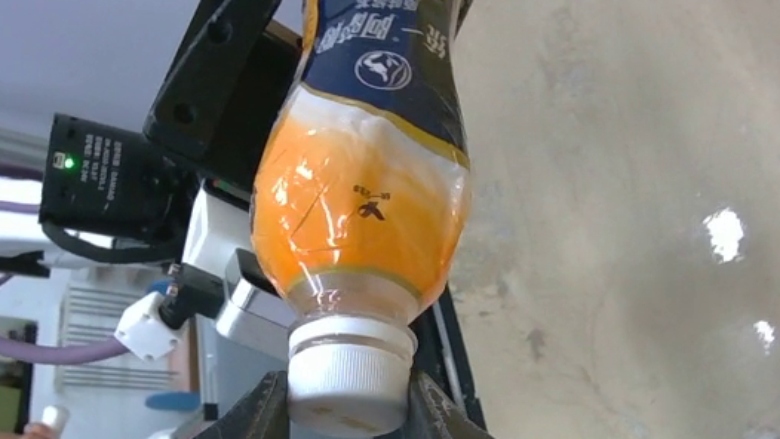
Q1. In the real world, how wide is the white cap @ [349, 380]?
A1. My estimate is 2.9 cm.

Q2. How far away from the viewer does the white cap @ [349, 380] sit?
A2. Approximately 13.3 cm.

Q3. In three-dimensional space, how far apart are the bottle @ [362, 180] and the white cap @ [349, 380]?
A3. It's about 5.1 cm.

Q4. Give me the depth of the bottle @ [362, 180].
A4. Close to 14.8 cm.

